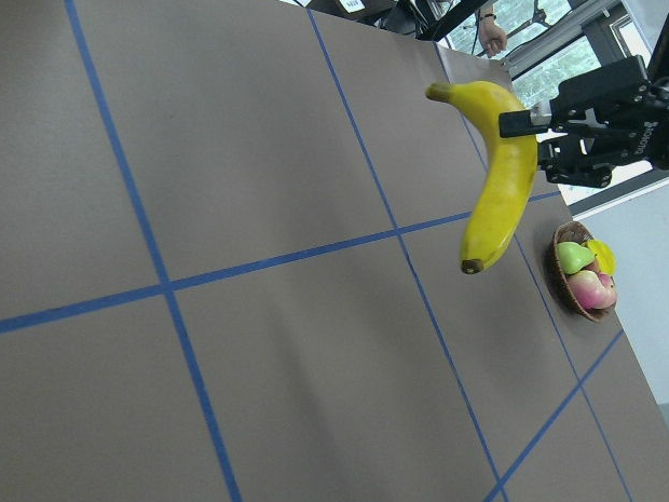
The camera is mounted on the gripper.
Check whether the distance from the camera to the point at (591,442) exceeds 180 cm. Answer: No.
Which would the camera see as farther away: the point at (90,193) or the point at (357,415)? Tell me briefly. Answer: It's the point at (357,415).
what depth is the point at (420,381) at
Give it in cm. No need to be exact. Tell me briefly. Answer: Depth: 68 cm.
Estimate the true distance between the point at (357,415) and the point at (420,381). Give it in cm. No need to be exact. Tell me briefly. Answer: It's about 13 cm.
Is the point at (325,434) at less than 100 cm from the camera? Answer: Yes.
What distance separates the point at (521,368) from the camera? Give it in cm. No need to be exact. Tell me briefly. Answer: The camera is 87 cm from the point at (521,368).
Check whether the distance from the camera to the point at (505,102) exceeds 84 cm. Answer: No.
